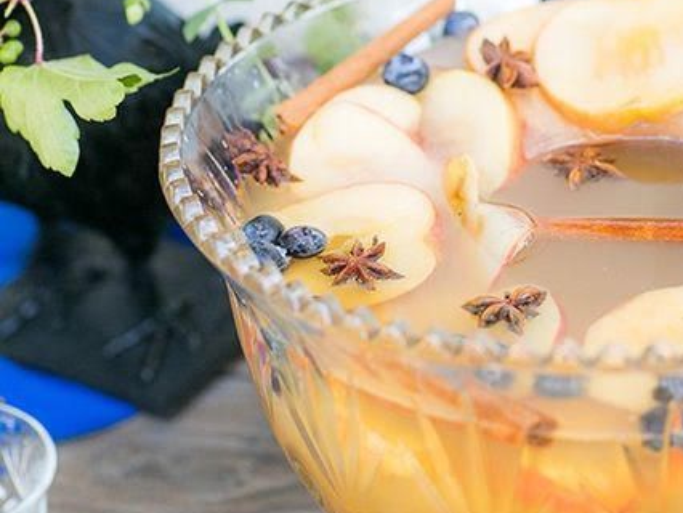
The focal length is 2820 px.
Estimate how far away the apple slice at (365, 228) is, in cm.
96.4
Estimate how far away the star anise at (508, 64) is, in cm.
105.6
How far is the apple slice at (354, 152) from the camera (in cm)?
101.5
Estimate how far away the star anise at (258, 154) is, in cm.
101.7
